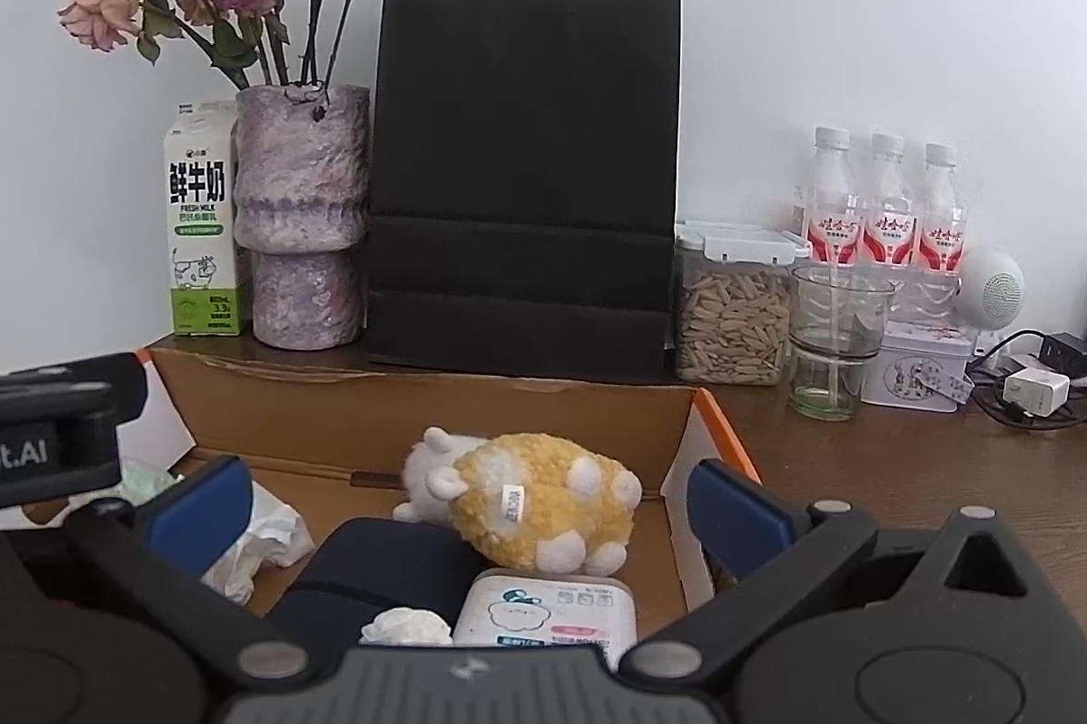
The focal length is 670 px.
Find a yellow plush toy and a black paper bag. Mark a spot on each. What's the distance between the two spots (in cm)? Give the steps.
Yellow plush toy: at (533, 501), depth ≈ 23.3 cm
Black paper bag: at (523, 168), depth ≈ 53.1 cm
Difference in the image plane ≈ 18.1 cm
Depth difference = 53.1 - 23.3 = 29.8 cm
Distance = sqrt(difference in the image plane^2 + depth difference^2) = sqrt(18.1^2 + 29.8^2) = 34.9 cm
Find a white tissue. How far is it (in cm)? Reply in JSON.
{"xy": [398, 627], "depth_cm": 18.6}
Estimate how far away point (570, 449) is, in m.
0.248
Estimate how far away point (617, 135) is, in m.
0.505
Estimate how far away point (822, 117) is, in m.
0.565
